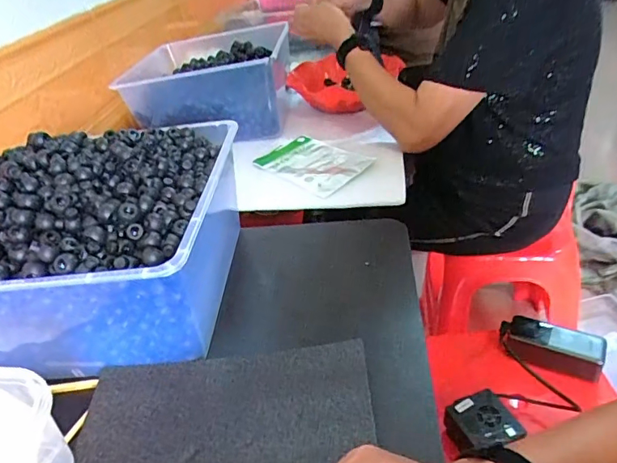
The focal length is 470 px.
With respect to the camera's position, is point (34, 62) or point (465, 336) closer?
point (34, 62)

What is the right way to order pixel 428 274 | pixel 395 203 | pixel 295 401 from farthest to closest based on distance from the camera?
pixel 428 274 → pixel 395 203 → pixel 295 401

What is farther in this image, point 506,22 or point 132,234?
point 506,22

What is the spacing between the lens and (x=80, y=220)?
399mm

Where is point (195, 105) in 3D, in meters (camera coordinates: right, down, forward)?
(-0.196, -0.218, 0.808)

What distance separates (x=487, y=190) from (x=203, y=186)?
56.8cm

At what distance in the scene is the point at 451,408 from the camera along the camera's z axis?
0.629 meters

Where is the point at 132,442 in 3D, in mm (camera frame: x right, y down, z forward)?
(-147, 176, 388)

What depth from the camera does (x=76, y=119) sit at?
74.2 centimetres

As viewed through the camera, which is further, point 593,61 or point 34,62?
point 593,61

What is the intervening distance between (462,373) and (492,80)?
46.0cm

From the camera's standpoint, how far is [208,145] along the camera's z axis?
0.519 m

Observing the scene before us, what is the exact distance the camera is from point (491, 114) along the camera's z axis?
0.759 m

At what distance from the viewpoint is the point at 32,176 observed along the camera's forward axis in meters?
0.421

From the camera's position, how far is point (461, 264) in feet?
3.188

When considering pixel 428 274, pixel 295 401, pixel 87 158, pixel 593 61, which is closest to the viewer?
pixel 295 401

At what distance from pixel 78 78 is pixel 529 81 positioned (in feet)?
2.349

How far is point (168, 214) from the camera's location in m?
0.415

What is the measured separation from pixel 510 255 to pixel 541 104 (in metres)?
0.322

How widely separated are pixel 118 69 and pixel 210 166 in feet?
1.697

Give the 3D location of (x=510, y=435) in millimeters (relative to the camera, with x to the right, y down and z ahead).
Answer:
(256, 258, 590)

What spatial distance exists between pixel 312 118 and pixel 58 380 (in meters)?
0.640

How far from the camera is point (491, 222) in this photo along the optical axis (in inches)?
34.44
